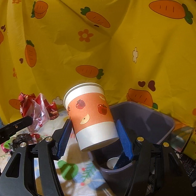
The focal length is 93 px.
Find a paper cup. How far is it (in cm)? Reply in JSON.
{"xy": [91, 116], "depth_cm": 10.4}
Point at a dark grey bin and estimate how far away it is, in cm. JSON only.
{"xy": [152, 120], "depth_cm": 25.5}
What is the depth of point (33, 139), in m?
0.300
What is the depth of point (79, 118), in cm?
10.6
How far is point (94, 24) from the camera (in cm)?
38.5
